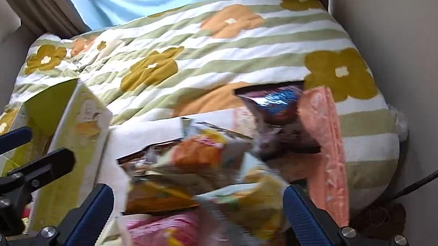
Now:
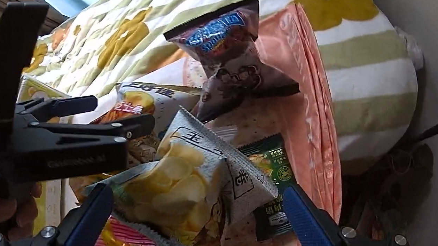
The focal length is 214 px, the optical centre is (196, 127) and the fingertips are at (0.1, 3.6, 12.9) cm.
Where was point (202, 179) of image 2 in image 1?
[280, 197]
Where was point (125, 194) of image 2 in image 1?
[233, 202]
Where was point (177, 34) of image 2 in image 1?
[244, 93]
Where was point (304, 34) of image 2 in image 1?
[330, 113]
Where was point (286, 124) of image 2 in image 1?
[310, 172]
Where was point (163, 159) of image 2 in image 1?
[260, 182]
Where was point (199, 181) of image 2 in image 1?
[279, 197]
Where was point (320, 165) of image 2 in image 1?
[336, 198]
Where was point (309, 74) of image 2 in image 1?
[332, 141]
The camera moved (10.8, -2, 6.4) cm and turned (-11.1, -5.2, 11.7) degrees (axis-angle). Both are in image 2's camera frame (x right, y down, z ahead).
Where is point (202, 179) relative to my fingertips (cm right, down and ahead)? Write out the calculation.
Match in image 1: (280, 197)
Lens distortion: too large to triangulate
Estimated depth ≈ 13.1 cm
Right of the camera = (x - centre x) · depth / focal length = (202 - 196) · 13.1 / 214 = 0.4 cm
Down from the camera = (y - centre y) · depth / focal length = (179 - 127) · 13.1 / 214 = 3.2 cm
Offset = (right, down, depth) - fingertips = (0.4, 3.2, 13.1) - (0.1, 3.6, 12.9) = (0.3, -0.4, 0.2) cm
Between the fingers? yes
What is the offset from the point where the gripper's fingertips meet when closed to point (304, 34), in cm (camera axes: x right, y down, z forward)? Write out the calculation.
Match in image 1: (330, 113)
Lens distortion: too large to triangulate
Estimated depth ≈ 19.3 cm
Right of the camera ≈ 11.7 cm
Down from the camera ≈ -9.9 cm
Offset = (right, down, depth) - fingertips = (11.7, -9.9, 19.3) - (0.1, 3.6, 12.9) = (11.6, -13.5, 6.4) cm
Between the fingers? no
